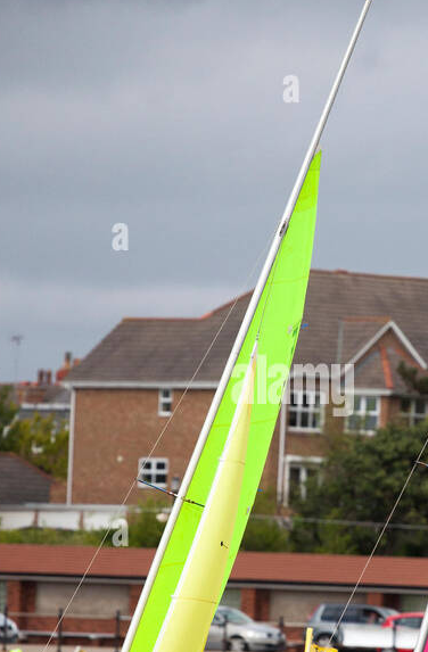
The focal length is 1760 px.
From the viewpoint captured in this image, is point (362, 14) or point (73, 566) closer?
point (362, 14)

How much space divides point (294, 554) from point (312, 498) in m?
6.31

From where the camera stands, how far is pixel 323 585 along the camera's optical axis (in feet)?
145

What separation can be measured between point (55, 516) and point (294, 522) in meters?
11.4

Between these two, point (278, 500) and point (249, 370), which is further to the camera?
point (278, 500)

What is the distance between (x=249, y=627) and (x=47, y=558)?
288 inches

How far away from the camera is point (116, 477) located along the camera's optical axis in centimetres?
6194

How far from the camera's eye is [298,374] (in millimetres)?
59136

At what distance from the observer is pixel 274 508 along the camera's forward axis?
5434cm

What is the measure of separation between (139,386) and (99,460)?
10.6ft

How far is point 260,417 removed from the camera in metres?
15.4

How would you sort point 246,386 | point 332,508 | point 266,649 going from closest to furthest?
point 246,386
point 266,649
point 332,508

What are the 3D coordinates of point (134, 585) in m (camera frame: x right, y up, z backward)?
(-2.02, -6.59, -44.43)

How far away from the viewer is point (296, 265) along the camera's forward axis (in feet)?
52.4

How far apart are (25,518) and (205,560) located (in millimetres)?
46856

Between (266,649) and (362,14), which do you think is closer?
(362,14)

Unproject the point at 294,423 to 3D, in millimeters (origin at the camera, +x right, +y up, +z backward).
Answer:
(2696, -3290, -58911)

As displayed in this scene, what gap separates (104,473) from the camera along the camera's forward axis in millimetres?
62498

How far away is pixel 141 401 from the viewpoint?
61728 millimetres

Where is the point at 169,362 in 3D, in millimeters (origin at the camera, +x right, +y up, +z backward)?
(-1577, -1287, -61867)

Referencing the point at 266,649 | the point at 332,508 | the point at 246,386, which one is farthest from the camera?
the point at 332,508

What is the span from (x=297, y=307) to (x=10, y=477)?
172 feet

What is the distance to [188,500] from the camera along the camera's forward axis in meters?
14.7
